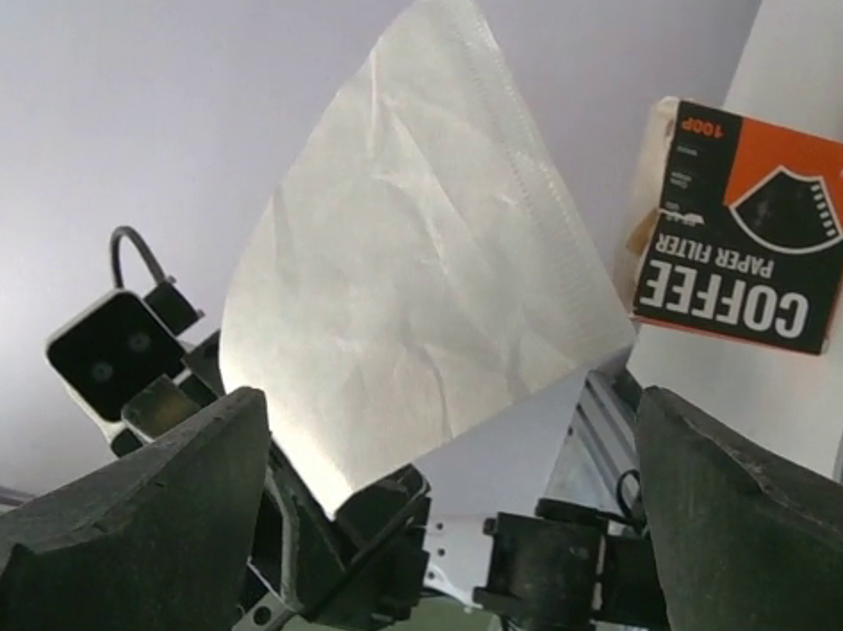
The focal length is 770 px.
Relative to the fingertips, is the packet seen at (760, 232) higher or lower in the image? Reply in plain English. In the image, the packet seen at (760, 232) appears higher than the fingertips.
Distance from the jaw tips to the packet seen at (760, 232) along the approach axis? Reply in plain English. About 25.1 centimeters.
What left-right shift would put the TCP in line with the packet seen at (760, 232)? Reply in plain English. 18.5 centimeters right.
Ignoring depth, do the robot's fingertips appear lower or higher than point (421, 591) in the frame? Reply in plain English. The robot's fingertips are higher in the frame.
